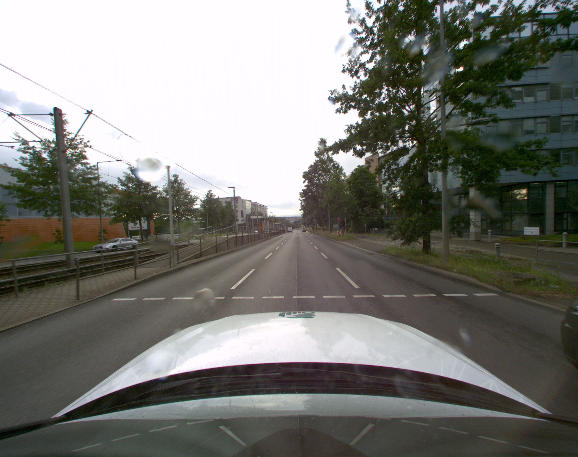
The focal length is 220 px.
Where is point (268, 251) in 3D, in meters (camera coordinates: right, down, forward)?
(-1.42, 1.62, 15.72)

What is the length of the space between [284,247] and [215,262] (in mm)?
8835

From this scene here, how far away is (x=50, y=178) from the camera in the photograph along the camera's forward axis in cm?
2269

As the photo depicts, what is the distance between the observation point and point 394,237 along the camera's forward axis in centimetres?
1128

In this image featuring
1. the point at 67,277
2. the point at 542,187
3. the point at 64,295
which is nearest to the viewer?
the point at 64,295

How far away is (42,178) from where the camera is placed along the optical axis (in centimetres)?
2430

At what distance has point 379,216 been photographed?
41227mm

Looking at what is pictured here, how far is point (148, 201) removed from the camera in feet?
120

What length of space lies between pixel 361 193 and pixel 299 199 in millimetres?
12040

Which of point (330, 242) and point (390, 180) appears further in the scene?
point (330, 242)

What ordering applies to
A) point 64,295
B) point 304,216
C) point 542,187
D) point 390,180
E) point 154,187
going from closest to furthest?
point 64,295
point 390,180
point 542,187
point 154,187
point 304,216

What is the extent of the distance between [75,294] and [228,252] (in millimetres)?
9663

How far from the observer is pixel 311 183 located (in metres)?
38.8

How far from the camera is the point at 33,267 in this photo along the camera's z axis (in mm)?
11608

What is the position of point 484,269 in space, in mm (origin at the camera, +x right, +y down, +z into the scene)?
(5775, 1186, 6422)

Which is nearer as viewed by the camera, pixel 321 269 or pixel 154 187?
pixel 321 269

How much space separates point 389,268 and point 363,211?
3575 cm

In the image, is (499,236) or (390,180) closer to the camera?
(390,180)

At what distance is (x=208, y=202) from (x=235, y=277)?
64117 millimetres

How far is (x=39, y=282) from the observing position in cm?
741

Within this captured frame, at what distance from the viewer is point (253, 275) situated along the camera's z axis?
7539 millimetres

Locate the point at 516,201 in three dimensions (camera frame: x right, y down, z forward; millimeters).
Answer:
(26458, -3072, 25119)

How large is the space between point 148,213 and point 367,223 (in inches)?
1493
